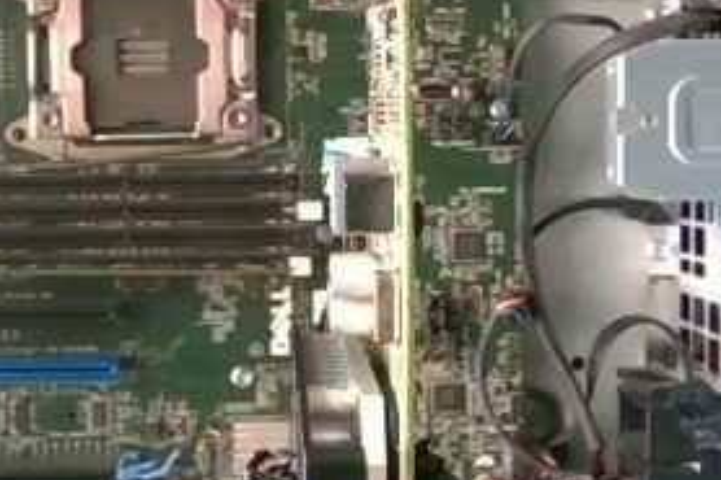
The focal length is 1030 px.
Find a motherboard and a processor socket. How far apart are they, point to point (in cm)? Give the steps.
Motherboard: pixel (55, 144), depth ≈ 38.0 cm
Processor socket: pixel (141, 40), depth ≈ 37.9 cm
Difference across the image ≈ 5.0 cm
Depth difference = 38.0 - 37.9 = 0.1 cm
Distance = √(difference across the image² + depth difference²) = √(5.0² + 0.1²) = 5.0 cm
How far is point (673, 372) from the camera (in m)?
0.400
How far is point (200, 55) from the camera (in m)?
0.380
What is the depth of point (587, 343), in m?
0.403
